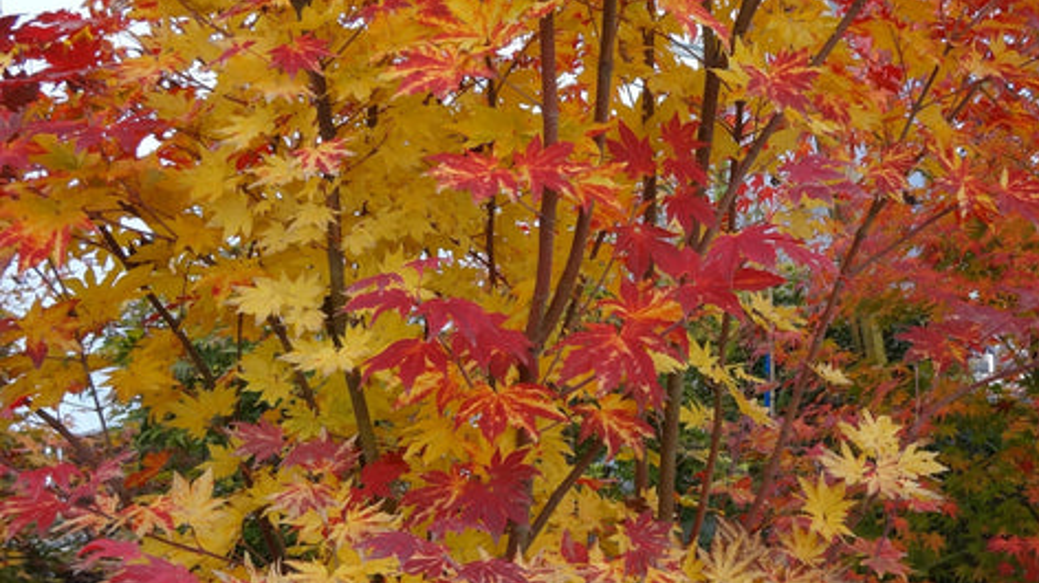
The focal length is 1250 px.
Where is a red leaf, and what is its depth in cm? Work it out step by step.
Position in the image: (474, 498)
Endpoints: (406, 509), (531, 487)
Size in pixels = sqrt((531 - 406)^2 + (509 - 487)^2) = 127 px
Real size: about 8.3 cm
Distance = focal length * real size / size in pixels = 1250 * 8.3 / 127 = 81.7 cm
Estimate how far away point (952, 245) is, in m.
1.570
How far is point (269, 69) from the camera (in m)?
0.865
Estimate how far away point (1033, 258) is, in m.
1.394
